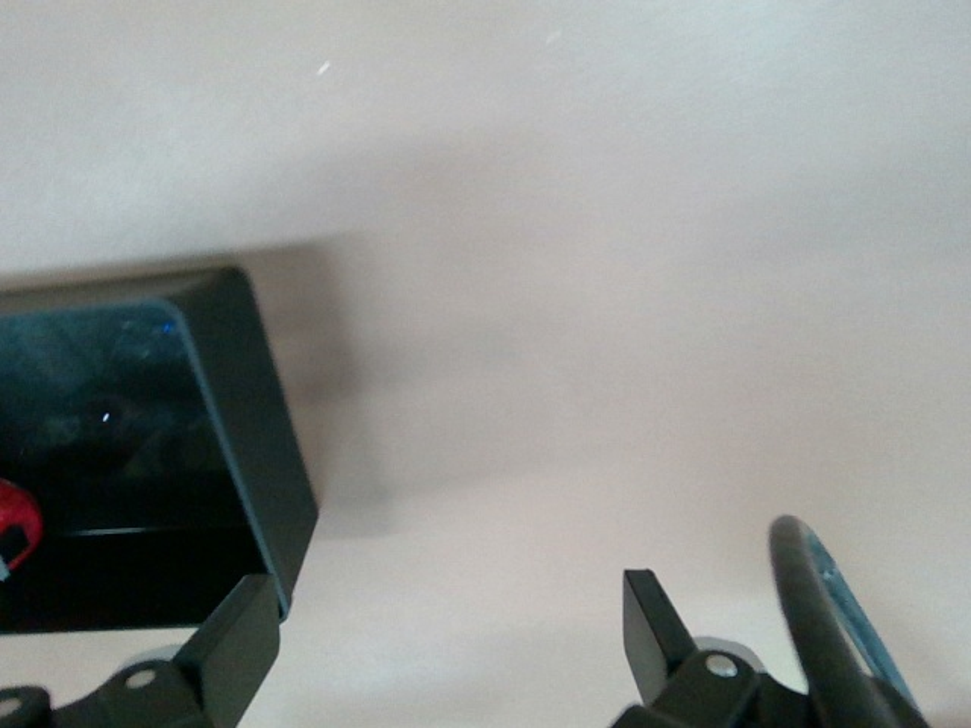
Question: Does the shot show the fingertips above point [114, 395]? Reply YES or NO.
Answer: NO.

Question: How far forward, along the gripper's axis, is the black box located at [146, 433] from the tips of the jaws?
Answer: Around 28.3 cm to go.

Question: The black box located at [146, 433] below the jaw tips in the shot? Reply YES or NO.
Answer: NO.

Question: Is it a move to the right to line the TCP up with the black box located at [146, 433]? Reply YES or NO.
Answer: NO

